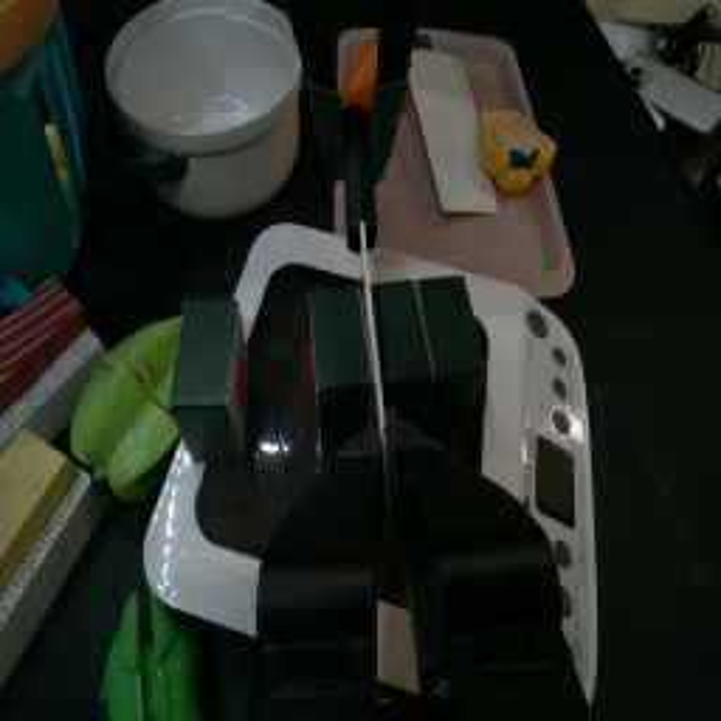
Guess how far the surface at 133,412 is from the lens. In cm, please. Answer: 18 cm
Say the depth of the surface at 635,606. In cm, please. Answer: 20 cm
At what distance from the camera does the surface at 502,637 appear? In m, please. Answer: 0.07 m
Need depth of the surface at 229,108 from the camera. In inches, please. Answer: 12 in
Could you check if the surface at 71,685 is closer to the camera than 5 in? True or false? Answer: false
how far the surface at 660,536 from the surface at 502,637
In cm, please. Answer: 19 cm
